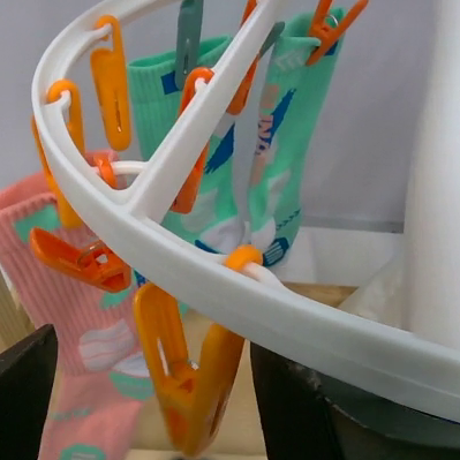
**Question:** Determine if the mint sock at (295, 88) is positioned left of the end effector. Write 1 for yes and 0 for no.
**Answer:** 0

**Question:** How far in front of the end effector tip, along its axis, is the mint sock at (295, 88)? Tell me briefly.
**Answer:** Looks like 9.6 inches.

